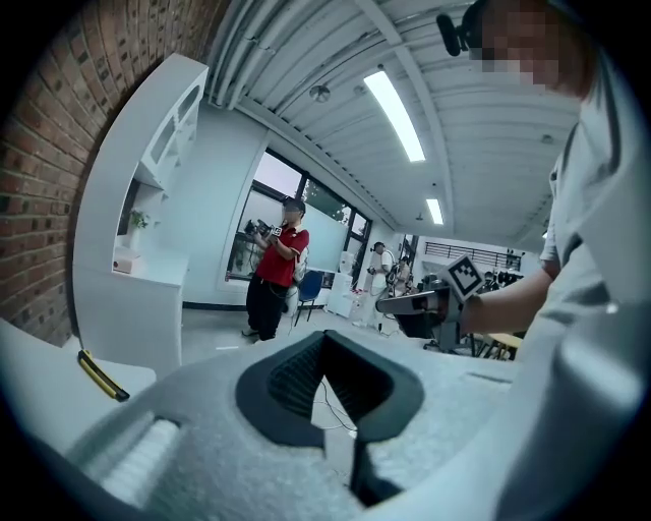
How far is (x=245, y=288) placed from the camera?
207.9 centimetres

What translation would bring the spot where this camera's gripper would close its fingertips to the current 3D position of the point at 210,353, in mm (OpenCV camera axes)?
(-1019, 786, 919)

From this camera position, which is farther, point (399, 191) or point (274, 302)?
point (399, 191)

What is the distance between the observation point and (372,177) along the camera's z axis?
2815 mm

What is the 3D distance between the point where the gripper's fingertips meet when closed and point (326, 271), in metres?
3.380

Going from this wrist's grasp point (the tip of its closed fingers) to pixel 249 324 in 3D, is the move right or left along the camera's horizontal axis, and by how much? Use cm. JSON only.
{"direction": "left", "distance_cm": 87.3}

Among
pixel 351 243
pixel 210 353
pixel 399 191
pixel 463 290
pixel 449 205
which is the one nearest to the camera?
pixel 463 290

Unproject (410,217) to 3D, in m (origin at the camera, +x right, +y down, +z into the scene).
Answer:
(2.438, -1.178, 3.988)

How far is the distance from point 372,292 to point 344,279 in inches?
29.13

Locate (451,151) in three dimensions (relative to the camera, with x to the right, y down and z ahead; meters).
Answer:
(1.687, -1.441, 1.455)

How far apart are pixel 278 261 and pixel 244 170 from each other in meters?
1.410

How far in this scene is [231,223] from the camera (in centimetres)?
178.1

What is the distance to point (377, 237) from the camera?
4.387 m

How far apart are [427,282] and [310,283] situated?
2.329 meters

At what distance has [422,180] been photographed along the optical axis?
235.0 centimetres

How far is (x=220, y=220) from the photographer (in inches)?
65.84

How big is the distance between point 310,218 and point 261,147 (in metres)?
1.534

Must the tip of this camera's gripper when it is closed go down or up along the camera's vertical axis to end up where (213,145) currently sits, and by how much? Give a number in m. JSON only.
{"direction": "up", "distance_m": 1.441}

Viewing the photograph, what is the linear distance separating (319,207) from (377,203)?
170.1 cm

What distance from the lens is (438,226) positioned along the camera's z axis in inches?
152.05

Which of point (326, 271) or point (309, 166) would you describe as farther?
point (326, 271)

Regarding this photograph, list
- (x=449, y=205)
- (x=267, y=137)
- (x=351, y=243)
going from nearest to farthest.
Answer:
(x=267, y=137), (x=449, y=205), (x=351, y=243)

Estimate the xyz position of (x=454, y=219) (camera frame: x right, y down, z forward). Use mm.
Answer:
(3168, -961, 3060)

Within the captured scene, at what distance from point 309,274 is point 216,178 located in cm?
196.0

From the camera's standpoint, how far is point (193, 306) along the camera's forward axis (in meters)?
1.565

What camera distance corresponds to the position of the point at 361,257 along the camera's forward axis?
4.397 metres
